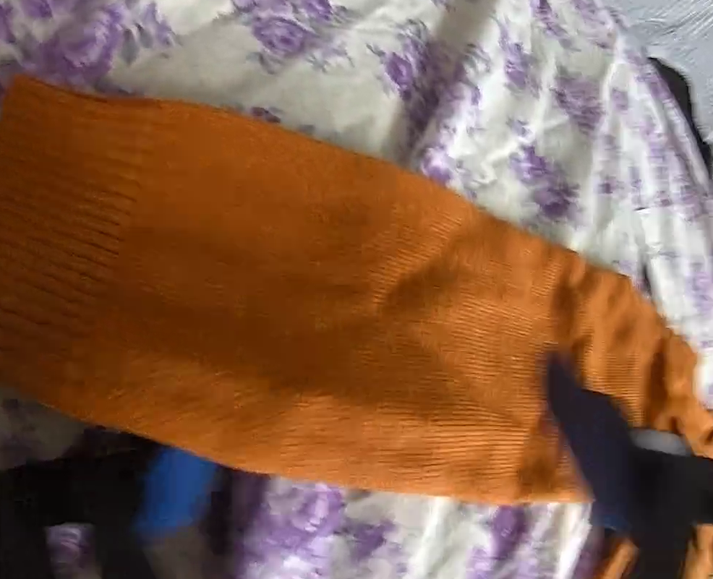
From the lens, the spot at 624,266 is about 22.5 centimeters away.
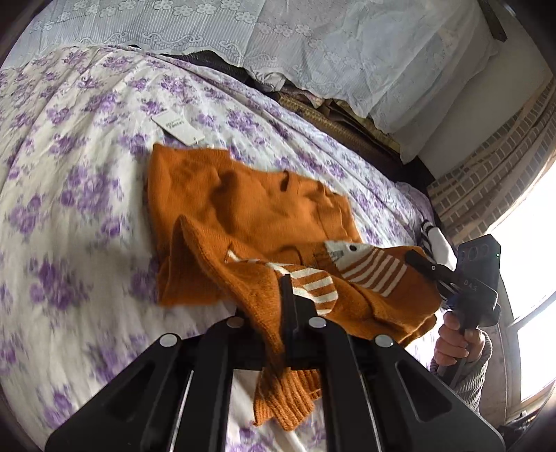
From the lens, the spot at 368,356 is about 6.4 centimeters away.
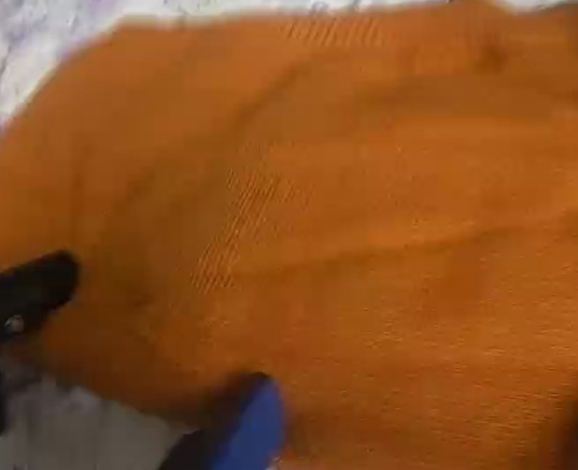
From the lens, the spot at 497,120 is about 16.0 centimeters away.
